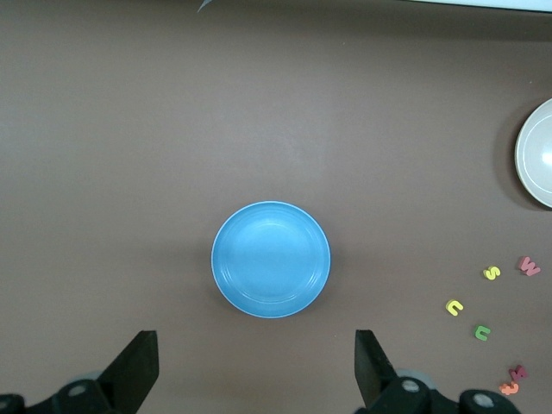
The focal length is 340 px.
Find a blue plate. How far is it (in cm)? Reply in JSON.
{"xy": [271, 247], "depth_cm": 57.2}
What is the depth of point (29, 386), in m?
0.587
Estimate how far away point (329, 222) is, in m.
0.576
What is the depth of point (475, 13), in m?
0.555
